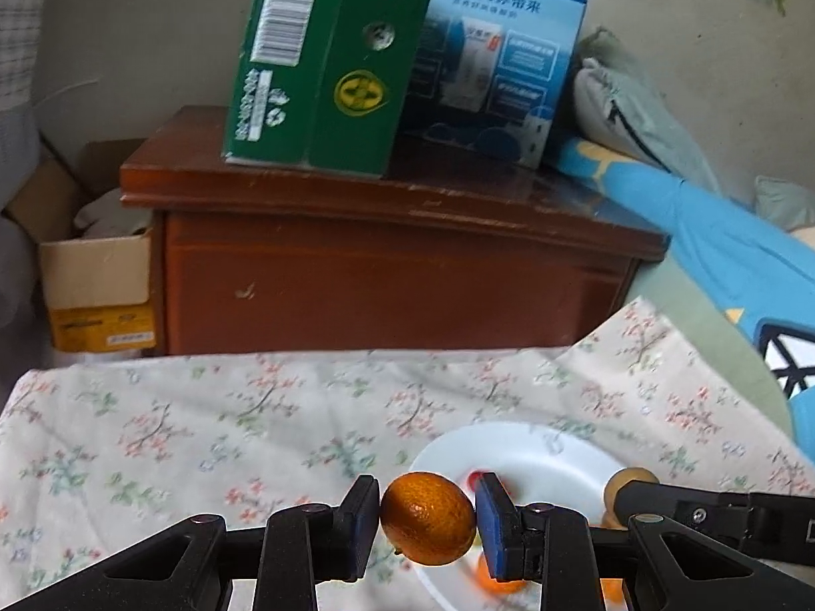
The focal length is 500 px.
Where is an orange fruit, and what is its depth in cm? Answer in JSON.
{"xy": [428, 518], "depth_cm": 14.4}
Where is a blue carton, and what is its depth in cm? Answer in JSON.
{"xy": [505, 9], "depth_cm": 47.1}
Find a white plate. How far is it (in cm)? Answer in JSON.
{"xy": [542, 464], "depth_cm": 37.5}
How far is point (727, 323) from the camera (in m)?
0.400
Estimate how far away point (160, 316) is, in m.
0.346
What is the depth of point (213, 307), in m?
0.351
